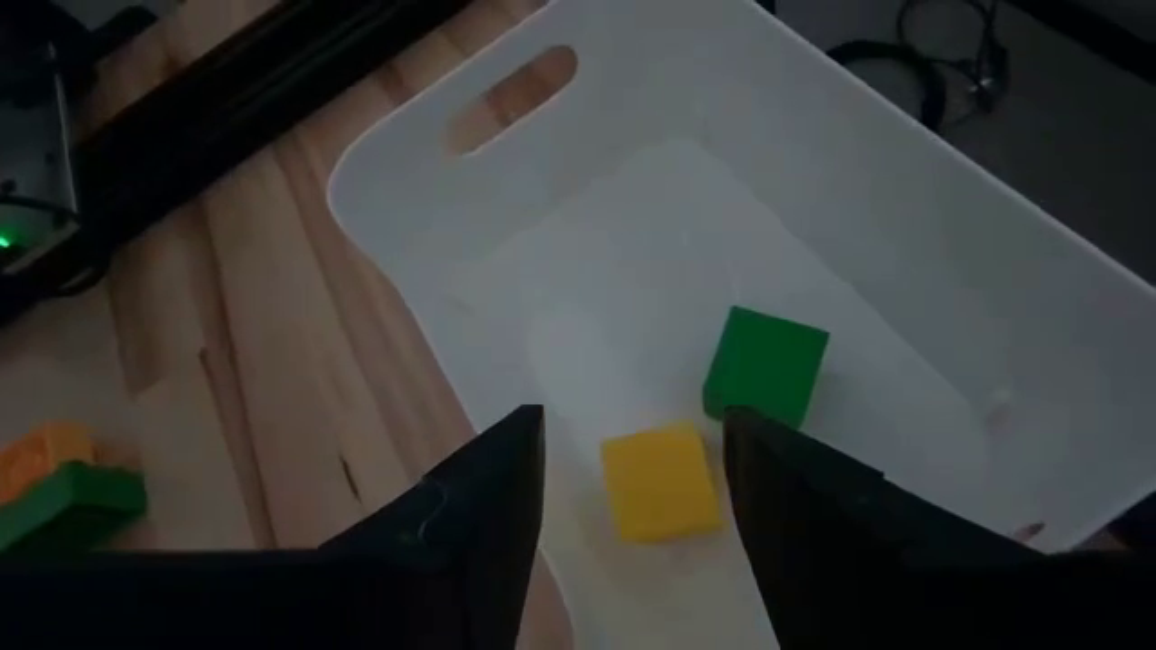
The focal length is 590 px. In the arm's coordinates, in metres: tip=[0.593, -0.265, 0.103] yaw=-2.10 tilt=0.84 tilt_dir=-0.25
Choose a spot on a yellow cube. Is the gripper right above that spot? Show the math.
Yellow cube: pixel (658, 479)
Where the gripper would land: (689, 489)
Error right in the image ≈ -0.009 m
Error up in the image ≈ 0.003 m
Image right, in the arm's axes = (cos(yaw), sin(yaw)) = (cos(-2.10), sin(-2.10)) = (-0.505, -0.863)
Image up, in the arm's axes = (-sin(yaw), cos(yaw)) = (0.863, -0.505)
Move = error right × image right + error up × image up = -0.009 × (-0.505, -0.863) + 0.003 × (0.863, -0.505) = (0.007, 0.006) m
Goal = tip + move = (0.593, -0.265) + (0.007, 0.006) = (0.600, -0.259) m
Length of the move = √(0.007² + 0.006²) = 0.009 m
Lined up (within 0.02 m)? 0.009 < 0.02, so yes
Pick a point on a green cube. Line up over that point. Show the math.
Green cube: pixel (764, 367)
Where the gripper would land: (689, 489)
Error right in the image ≈ 0.025 m
Error up in the image ≈ 0.033 m
Image right, in the arm's axes = (cos(yaw), sin(yaw)) = (cos(-2.10), sin(-2.10)) = (-0.505, -0.863)
Image up, in the arm's axes = (-sin(yaw), cos(yaw)) = (0.863, -0.505)
Move = error right × image right + error up × image up = 0.025 × (-0.505, -0.863) + 0.033 × (0.863, -0.505) = (0.016, -0.038) m
Goal = tip + move = (0.593, -0.265) + (0.016, -0.038) = (0.609, -0.303) m
Length of the move = √(0.016² + (-0.038)²) = 0.041 m
Already lined up (within 0.02 m)? 0.041 ≥ 0.02, so no
